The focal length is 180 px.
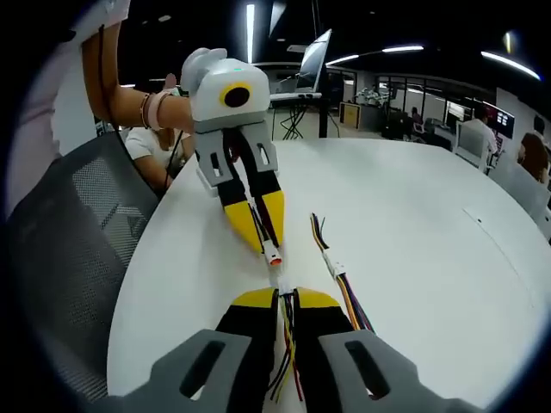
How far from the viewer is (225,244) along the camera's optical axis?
0.201 m

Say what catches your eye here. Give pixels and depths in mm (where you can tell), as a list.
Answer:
- orange-tipped connector [273, 255]: 153 mm
- spare cable [336, 268]
- white plug [281, 280]

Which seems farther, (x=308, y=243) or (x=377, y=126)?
(x=377, y=126)

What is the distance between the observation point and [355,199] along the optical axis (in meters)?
0.269

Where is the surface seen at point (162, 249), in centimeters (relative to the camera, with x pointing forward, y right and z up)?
(19.1, -15.1, -5.2)

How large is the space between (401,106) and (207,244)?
5.287 meters

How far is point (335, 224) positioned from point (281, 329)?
0.472 ft

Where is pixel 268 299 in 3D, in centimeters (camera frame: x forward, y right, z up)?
(9.4, -0.7, -5.2)

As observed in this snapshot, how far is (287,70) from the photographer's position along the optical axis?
399.3 cm

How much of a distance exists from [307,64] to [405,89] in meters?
4.811

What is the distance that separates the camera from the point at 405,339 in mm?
96

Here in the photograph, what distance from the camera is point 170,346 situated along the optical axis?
0.099m

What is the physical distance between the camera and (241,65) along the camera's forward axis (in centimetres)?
11.9

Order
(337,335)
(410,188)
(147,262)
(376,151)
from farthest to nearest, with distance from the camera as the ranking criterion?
1. (376,151)
2. (410,188)
3. (147,262)
4. (337,335)

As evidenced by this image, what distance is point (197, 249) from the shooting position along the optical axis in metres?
0.194

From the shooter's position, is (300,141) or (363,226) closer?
(363,226)

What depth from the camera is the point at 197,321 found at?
0.124m

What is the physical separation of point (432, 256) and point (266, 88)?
0.866 feet
